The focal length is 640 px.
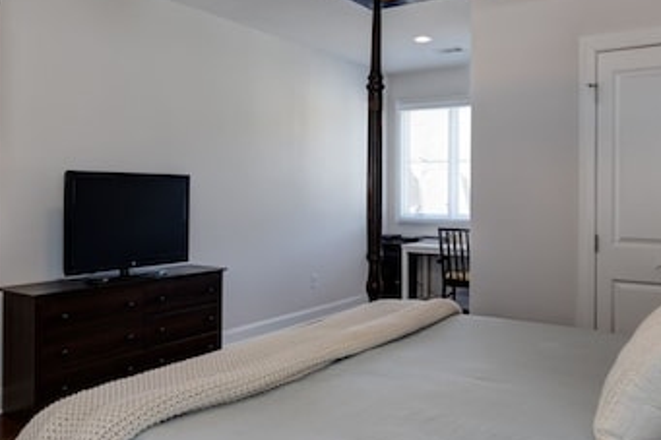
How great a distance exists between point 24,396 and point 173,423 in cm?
235

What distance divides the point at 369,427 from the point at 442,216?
552 cm

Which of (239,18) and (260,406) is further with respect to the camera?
(239,18)

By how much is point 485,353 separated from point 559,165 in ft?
5.49

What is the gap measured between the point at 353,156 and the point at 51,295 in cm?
383

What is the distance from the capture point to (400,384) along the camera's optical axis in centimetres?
168

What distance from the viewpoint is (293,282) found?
18.7 feet

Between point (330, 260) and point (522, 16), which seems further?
point (330, 260)

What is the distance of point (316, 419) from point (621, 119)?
99.2 inches

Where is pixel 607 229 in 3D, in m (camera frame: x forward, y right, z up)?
(3.26, 1.40, -0.05)

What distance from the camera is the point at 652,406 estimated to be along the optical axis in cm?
124

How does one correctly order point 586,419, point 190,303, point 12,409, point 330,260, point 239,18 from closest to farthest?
point 586,419 < point 12,409 < point 190,303 < point 239,18 < point 330,260

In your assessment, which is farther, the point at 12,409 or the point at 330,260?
the point at 330,260

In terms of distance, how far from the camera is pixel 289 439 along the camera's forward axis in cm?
128

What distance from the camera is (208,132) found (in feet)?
15.6

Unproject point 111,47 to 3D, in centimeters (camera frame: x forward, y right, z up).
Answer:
(401, -141, 111)

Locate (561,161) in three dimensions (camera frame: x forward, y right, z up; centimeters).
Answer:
(338, 121, 31)

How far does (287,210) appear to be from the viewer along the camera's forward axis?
5.61 m

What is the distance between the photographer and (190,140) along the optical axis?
462 centimetres

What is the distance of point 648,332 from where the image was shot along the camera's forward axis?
1450 mm

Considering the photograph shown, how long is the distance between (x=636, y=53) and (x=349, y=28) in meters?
2.48

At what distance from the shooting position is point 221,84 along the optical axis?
16.0ft

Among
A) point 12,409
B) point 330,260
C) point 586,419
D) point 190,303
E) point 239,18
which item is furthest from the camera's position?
point 330,260
